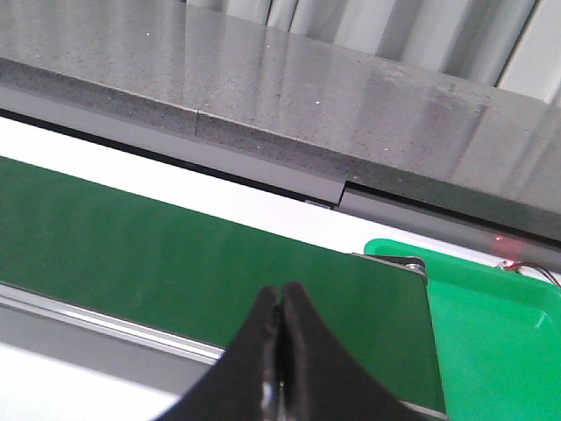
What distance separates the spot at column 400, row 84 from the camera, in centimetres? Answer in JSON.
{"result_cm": 91.2}
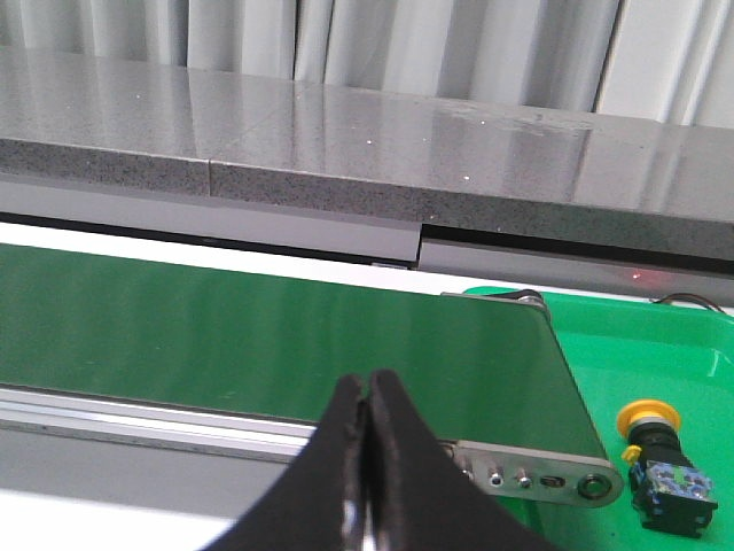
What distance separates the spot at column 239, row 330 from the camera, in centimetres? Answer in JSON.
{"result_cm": 34.7}
